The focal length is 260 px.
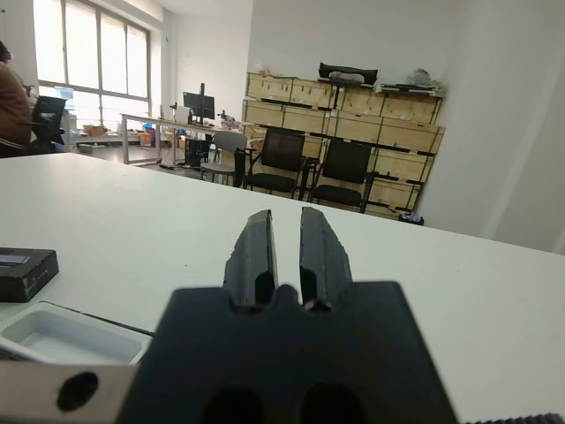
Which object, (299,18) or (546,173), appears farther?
(299,18)

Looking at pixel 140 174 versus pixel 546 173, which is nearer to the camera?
pixel 140 174

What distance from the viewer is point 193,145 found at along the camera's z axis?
396.9cm

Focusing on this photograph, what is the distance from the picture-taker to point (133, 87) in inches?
179.85

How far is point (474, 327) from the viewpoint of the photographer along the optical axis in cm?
30.0

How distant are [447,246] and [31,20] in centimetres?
456.0

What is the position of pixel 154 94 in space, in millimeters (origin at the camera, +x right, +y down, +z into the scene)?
(-2399, -2311, 4583)

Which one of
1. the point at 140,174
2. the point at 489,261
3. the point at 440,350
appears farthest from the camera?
the point at 140,174

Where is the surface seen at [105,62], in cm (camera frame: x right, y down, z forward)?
(-290.6, -256.5, 402.1)

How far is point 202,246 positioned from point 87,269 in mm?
134

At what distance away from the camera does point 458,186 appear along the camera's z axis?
236.9cm

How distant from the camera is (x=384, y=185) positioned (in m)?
2.687

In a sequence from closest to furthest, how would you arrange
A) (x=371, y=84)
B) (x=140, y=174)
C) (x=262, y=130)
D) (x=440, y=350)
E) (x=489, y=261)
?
(x=440, y=350) → (x=489, y=261) → (x=140, y=174) → (x=371, y=84) → (x=262, y=130)

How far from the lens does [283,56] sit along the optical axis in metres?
3.152

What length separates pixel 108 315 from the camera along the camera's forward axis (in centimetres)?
23.1

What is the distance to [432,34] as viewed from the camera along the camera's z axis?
8.764 ft

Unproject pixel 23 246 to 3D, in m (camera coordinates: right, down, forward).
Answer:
(-0.320, 0.024, 0.304)

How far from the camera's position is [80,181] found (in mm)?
561

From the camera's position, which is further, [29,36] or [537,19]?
[29,36]

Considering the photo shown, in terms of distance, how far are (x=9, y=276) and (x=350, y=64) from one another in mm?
3445

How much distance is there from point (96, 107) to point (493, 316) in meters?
5.369

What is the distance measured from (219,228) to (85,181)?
1.180ft

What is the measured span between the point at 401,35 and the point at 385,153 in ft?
4.328
